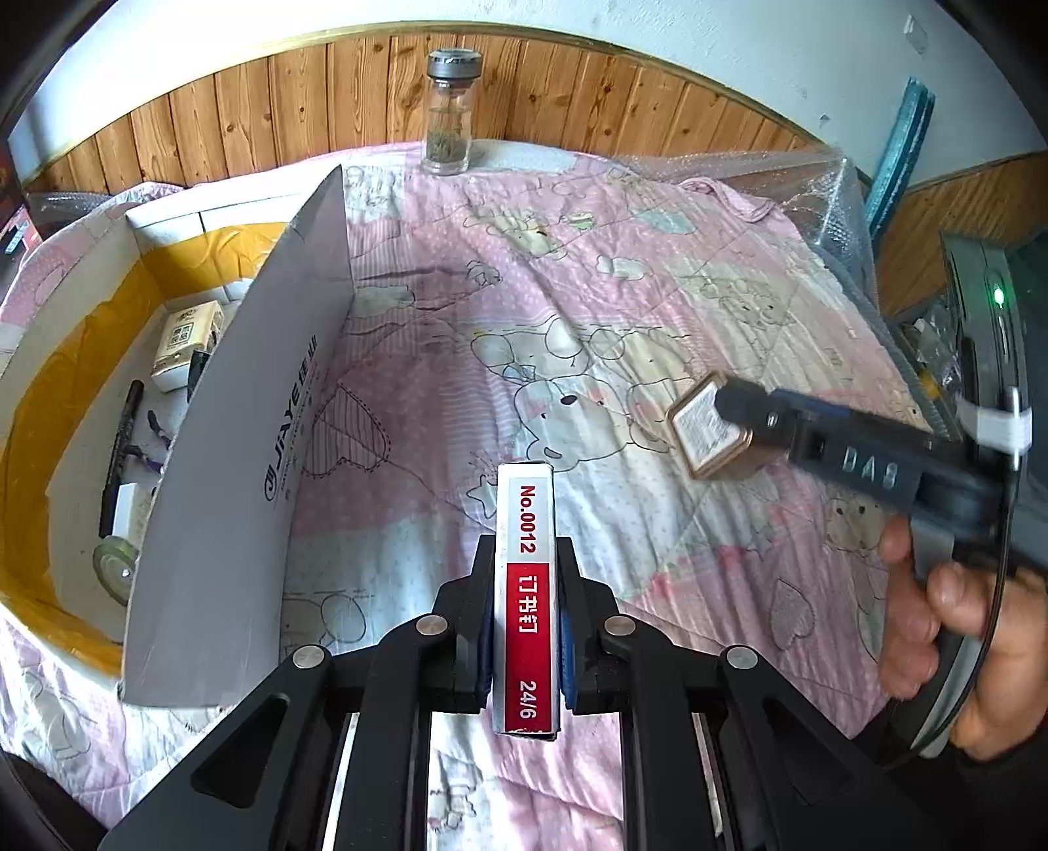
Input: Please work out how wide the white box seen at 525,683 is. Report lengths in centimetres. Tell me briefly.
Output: Approximately 1.4 centimeters.
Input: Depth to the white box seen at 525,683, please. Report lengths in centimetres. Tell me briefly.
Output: 7.9 centimeters or so.
